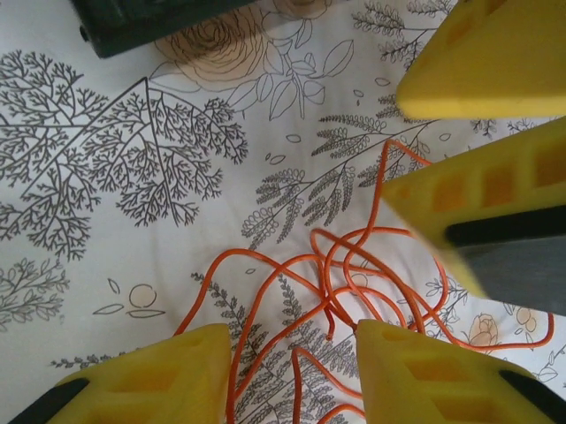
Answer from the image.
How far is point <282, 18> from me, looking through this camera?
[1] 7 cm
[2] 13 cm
2

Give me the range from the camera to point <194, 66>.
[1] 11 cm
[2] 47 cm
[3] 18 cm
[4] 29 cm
1

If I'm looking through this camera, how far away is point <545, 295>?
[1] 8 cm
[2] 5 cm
1

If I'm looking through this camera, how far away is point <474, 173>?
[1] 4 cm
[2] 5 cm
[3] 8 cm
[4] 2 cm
3

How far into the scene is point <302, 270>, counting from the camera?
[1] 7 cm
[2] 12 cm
2

